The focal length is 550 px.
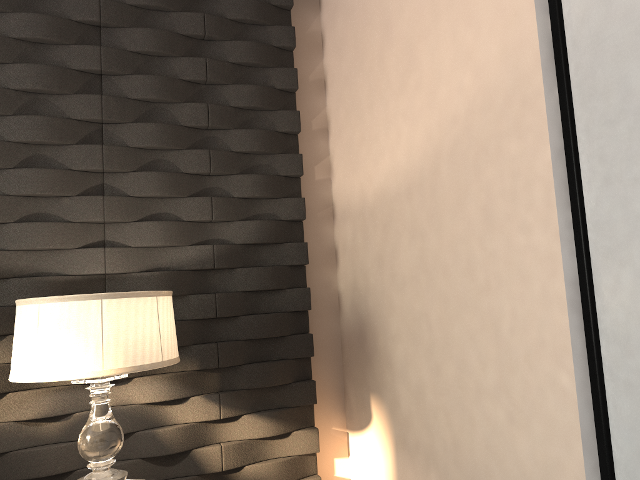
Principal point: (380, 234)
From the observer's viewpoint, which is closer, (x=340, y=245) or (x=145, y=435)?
(x=145, y=435)

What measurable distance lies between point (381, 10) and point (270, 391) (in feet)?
5.20

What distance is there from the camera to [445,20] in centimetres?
163

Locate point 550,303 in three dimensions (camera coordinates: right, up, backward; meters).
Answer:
(0.39, -0.16, -1.25)

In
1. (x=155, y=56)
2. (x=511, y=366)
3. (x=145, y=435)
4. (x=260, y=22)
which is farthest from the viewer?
(x=260, y=22)

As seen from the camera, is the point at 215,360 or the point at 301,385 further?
the point at 301,385

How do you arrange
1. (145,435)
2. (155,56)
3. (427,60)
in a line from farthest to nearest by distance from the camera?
1. (155,56)
2. (145,435)
3. (427,60)

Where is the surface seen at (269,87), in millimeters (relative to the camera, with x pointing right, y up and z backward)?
(-494, 652, -2443)

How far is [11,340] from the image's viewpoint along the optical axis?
1.93 m

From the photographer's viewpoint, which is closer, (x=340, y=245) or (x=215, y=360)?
(x=215, y=360)

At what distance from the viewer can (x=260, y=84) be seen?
2.46m

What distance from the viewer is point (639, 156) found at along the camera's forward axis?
1086 millimetres

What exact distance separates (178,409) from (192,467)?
23 centimetres

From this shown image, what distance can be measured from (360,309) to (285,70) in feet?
3.69

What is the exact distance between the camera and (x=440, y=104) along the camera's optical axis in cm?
167

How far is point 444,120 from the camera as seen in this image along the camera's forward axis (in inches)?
65.0

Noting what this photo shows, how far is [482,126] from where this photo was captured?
147 centimetres

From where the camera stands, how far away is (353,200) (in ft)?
7.69

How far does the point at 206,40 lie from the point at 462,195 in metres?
1.47

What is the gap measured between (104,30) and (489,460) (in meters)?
2.14

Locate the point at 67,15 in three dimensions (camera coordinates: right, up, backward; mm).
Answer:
(-1222, 853, -2146)

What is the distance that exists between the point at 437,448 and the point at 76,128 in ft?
5.79

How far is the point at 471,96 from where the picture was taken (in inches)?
59.8
